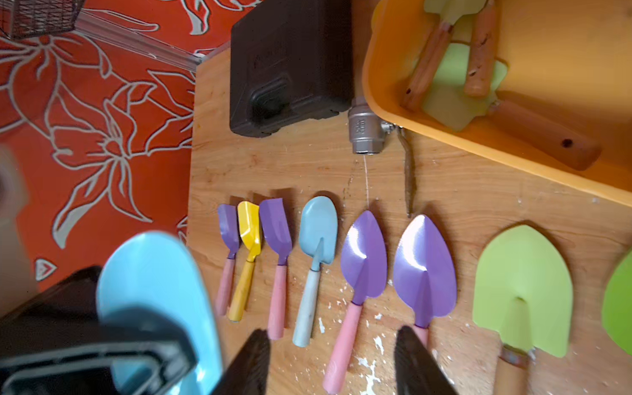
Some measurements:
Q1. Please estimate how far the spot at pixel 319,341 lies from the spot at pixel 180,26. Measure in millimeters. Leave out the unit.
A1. 664

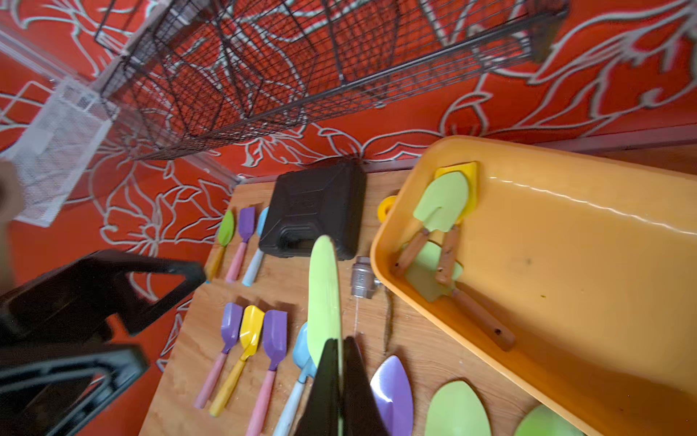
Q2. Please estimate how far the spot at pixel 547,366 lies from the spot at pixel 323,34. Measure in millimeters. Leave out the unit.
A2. 473

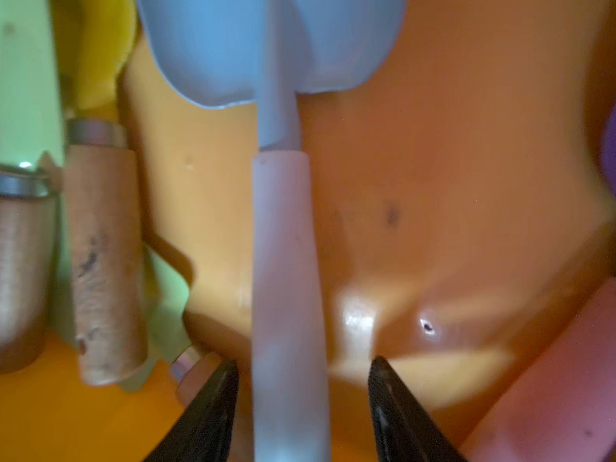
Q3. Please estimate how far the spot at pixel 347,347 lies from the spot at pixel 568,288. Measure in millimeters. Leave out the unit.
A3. 72

